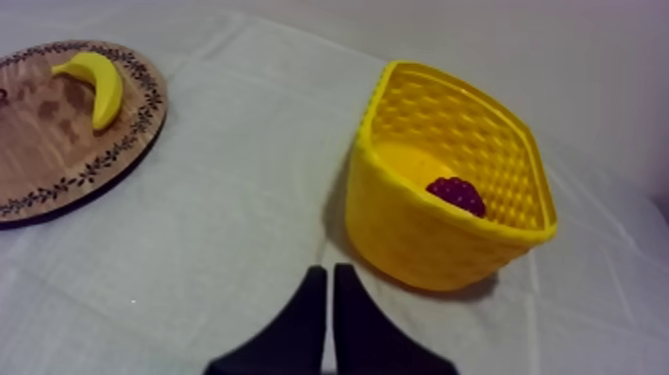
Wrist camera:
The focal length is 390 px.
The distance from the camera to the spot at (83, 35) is 0.435 meters.
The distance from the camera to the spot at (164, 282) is 0.258 meters.
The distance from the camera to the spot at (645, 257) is 0.487 meters.
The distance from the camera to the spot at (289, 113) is 0.442 meters.
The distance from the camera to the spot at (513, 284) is 0.364 meters.
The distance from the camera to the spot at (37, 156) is 0.281 meters.
